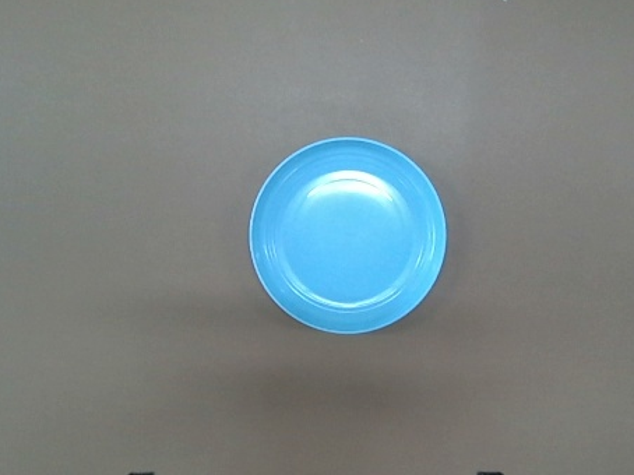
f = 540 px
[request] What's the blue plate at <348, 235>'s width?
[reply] Roughly 19.9 centimeters.
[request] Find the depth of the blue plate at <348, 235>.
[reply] Roughly 56.2 centimeters.
